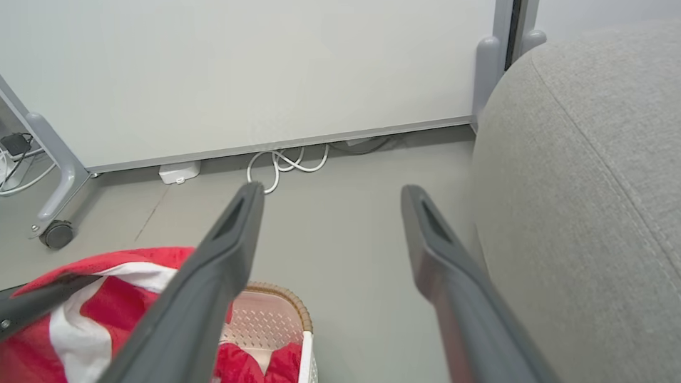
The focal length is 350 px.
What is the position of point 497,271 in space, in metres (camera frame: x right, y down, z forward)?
(0.170, 0.087, 0.383)

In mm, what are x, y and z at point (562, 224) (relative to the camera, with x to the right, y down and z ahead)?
(157, 23, 249)

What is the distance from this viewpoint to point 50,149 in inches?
30.79

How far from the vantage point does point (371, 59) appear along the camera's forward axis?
2.131ft

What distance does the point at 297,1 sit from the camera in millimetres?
576

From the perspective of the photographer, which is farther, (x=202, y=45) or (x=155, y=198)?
(x=155, y=198)

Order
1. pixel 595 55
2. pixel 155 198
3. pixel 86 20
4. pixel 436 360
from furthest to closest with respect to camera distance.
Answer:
pixel 155 198, pixel 86 20, pixel 436 360, pixel 595 55

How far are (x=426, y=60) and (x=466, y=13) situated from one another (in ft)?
0.34

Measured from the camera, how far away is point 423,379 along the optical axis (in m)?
0.47

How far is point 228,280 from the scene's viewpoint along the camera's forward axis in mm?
81

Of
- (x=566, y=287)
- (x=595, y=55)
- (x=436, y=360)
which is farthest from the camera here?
(x=436, y=360)

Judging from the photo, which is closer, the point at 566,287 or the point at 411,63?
the point at 566,287

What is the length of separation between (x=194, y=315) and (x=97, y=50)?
774 millimetres

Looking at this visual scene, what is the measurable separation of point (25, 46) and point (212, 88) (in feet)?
1.19

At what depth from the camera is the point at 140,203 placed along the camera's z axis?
83.4 cm

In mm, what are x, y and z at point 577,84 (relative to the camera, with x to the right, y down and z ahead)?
(203, -92, 294)

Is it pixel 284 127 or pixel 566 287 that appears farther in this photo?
pixel 284 127

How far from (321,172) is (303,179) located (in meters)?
0.04

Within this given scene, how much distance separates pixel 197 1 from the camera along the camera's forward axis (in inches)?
22.63

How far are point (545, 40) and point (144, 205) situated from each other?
36.44 inches

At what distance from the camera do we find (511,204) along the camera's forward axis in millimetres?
330

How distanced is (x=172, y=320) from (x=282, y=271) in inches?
22.86

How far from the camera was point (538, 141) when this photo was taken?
29.6cm
